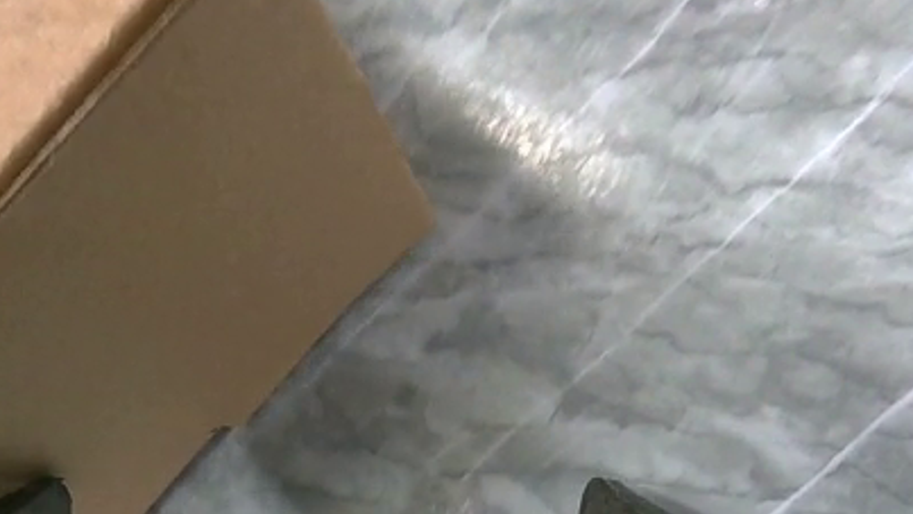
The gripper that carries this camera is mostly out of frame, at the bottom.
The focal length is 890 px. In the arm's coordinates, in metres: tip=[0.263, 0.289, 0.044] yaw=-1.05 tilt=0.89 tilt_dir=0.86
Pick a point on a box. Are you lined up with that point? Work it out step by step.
Box: pixel (23, 157)
Going straight down, the gripper lands at: (388, 476)
Offset right in the image ~ 0.002 m
Offset up in the image ~ 0.044 m
Image right, in the arm's axes = (cos(yaw), sin(yaw)) = (cos(-1.05), sin(-1.05)) = (0.498, -0.867)
Image up, in the arm's axes = (-sin(yaw), cos(yaw)) = (0.867, 0.498)
Move = offset right * image right + offset up * image up = 0.002 * (0.498, -0.867) + 0.044 * (0.867, 0.498) = (0.039, 0.020) m
Goal = tip + move = (0.263, 0.289) + (0.039, 0.020) = (0.302, 0.309) m
Distance to move = sqrt(0.039**2 + 0.020**2) = 0.044 m
Lined up (within 0.02 m)? 0.044 >= 0.02, so no
